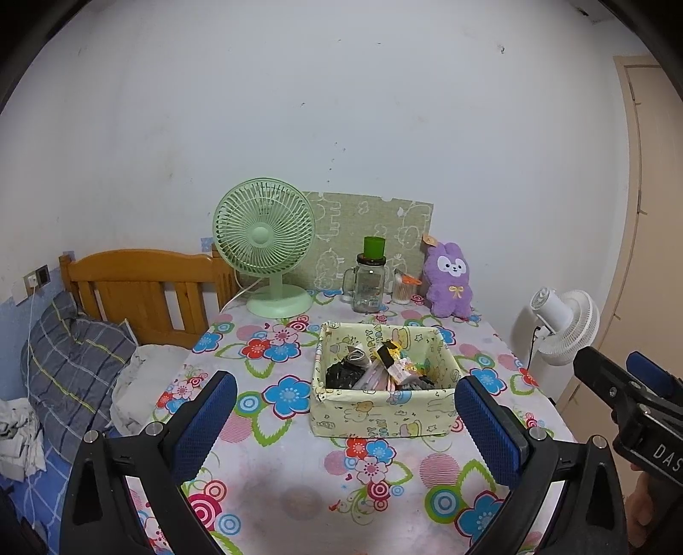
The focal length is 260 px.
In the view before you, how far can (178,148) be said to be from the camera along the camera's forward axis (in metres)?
0.58

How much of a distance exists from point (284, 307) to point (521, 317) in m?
0.87

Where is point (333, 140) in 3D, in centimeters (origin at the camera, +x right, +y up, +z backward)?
(-2.9, 42.1, -61.1)

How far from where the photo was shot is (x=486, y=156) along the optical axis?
62.6cm

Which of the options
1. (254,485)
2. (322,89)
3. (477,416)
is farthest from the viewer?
(322,89)

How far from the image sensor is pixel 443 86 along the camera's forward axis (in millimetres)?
535

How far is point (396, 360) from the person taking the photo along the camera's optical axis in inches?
14.43

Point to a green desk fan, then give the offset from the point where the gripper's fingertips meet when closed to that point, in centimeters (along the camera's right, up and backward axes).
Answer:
(266,243), offset (-15.2, 14.3, -36.2)

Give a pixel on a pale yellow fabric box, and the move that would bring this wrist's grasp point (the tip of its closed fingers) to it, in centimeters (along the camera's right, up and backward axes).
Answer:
[384,410], offset (4.9, -10.0, -16.3)

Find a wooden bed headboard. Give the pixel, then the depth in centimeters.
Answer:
[141, 290], 72.3 centimeters

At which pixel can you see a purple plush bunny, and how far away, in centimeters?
(449,281), 65.7 centimeters

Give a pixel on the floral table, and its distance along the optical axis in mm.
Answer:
(299, 491), 245 mm

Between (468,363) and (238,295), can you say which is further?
(238,295)

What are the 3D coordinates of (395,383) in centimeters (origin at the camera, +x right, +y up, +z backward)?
(7.4, -12.1, -35.7)

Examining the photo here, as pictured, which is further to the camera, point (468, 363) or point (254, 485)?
point (468, 363)

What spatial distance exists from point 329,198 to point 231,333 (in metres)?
0.43

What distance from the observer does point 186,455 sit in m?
0.06

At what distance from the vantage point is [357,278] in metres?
0.64

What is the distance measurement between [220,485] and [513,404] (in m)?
0.48

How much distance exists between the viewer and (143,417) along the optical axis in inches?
15.30

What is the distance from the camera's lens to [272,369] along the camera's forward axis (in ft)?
1.47

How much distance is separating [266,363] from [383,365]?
0.706ft
